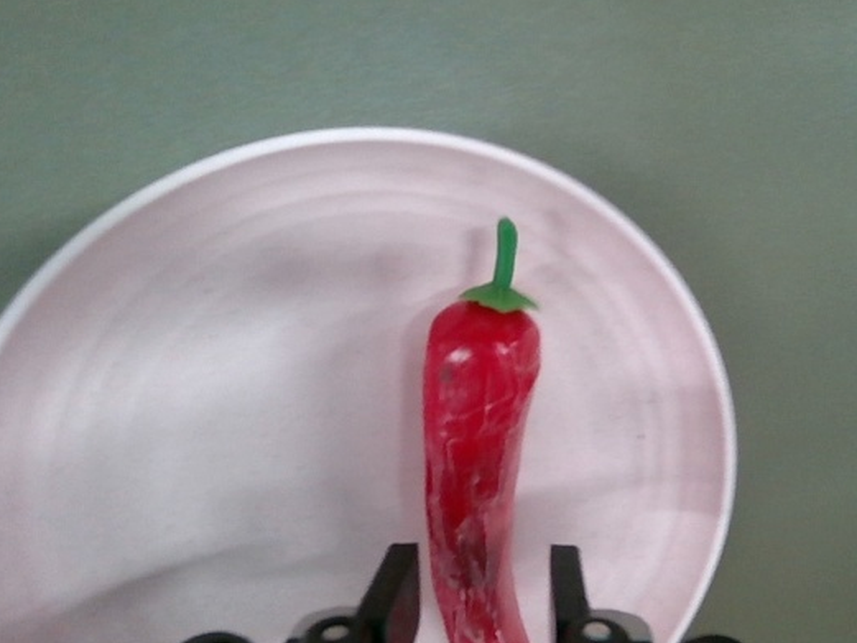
fingertips → the chili pepper at (482,342) (inches): 2.5
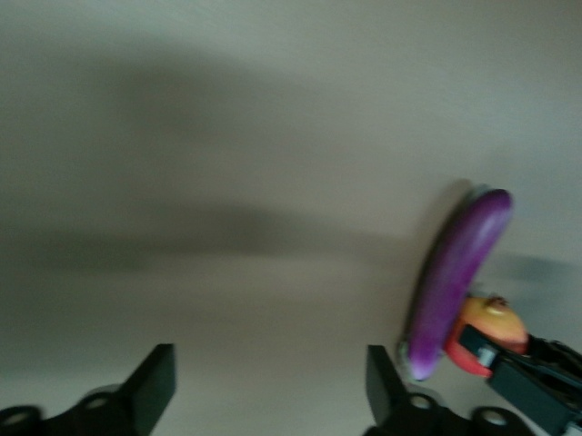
fingertips → the redder fruit at (489,315) (inches): 10.6
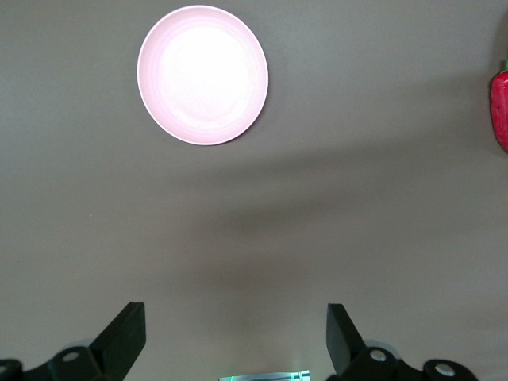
fingertips → the pink plate at (203,71) (inches): 15.9
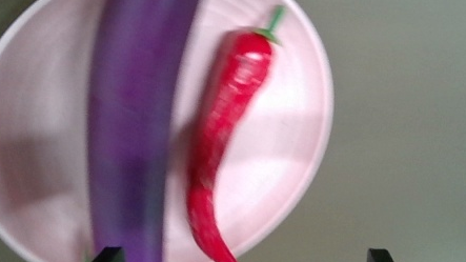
fingertips → the pink plate at (25,117) (inches): 5.2
